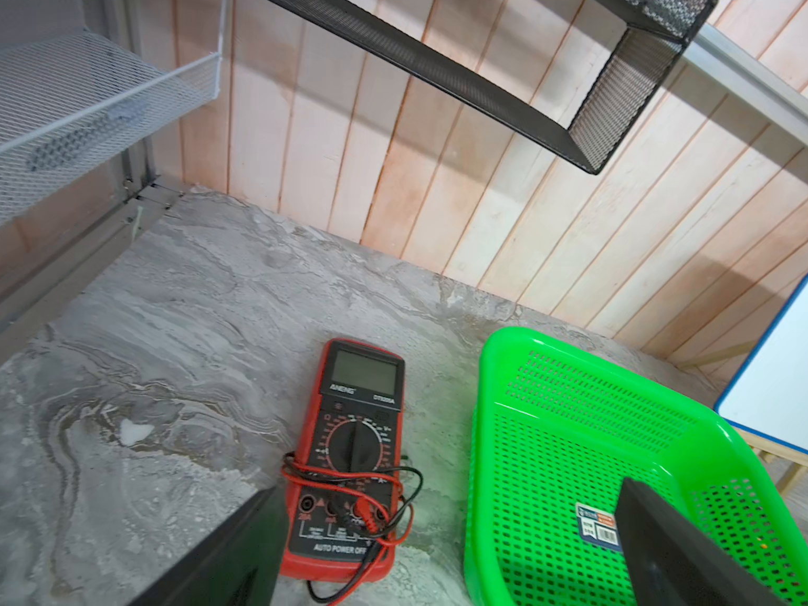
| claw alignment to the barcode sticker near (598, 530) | 0.154 m right; 0.281 m down |
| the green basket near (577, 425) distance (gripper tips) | 0.385 m |
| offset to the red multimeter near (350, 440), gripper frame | 0.085 m left; 0.146 m down; 0.152 m forward |
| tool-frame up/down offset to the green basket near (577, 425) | 0.239 m down |
